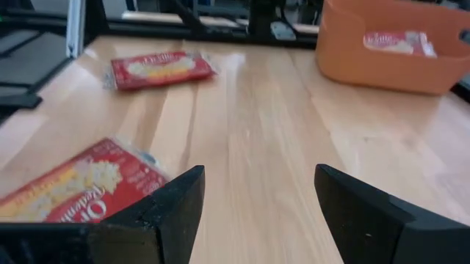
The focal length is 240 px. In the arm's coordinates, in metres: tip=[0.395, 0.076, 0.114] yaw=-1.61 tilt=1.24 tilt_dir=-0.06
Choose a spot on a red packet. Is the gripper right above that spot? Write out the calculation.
Red packet: pixel (167, 68)
Going straight down, the gripper lands: below the image
Offset right in the image ≈ -0.121 m
Offset up in the image ≈ 0.295 m
Image right, in the arm's axes = (cos(yaw), sin(yaw)) = (cos(-1.61), sin(-1.61)) = (-0.039, -0.999)
Image up, in the arm's axes = (-sin(yaw), cos(yaw)) = (0.999, -0.039)
Move = offset right × image right + offset up × image up = -0.121 × (-0.039, -0.999) + 0.295 × (0.999, -0.039) = (0.299, 0.109) m
Goal = tip + move = (0.395, 0.076) + (0.299, 0.109) = (0.694, 0.185) m
Length of the move = √(0.299² + 0.109²) = 0.318 m
Lined up (within 0.02 m)? 0.318 ≥ 0.02, so no
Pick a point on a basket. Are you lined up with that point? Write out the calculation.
Basket: pixel (353, 64)
Going straight down, the gripper lands: below the image
Offset right in the image ≈ 0.192 m
Offset up in the image ≈ 0.312 m
Image right, in the arm's axes = (cos(yaw), sin(yaw)) = (cos(-1.61), sin(-1.61)) = (-0.039, -0.999)
Image up, in the arm's axes = (-sin(yaw), cos(yaw)) = (0.999, -0.039)
Move = offset right × image right + offset up × image up = 0.192 × (-0.039, -0.999) + 0.312 × (0.999, -0.039) = (0.304, -0.204) m
Goal = tip + move = (0.395, 0.076) + (0.304, -0.204) = (0.699, -0.128) m
Length of the move = √(0.304² + (-0.204)²) = 0.366 m
Lined up (within 0.02 m)? 0.366 ≥ 0.02, so no
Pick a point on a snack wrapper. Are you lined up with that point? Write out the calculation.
Snack wrapper: pixel (110, 176)
Going straight down, the gripper lands: below the image
Offset right in the image ≈ -0.128 m
Offset up in the image ≈ 0.077 m
Image right, in the arm's axes = (cos(yaw), sin(yaw)) = (cos(-1.61), sin(-1.61)) = (-0.039, -0.999)
Image up, in the arm's axes = (-sin(yaw), cos(yaw)) = (0.999, -0.039)
Move = offset right × image right + offset up × image up = -0.128 × (-0.039, -0.999) + 0.077 × (0.999, -0.039) = (0.082, 0.125) m
Goal = tip + move = (0.395, 0.076) + (0.082, 0.125) = (0.477, 0.201) m
Length of the move = √(0.082² + 0.125²) = 0.149 m
Lined up (within 0.02 m)? 0.149 ≥ 0.02, so no
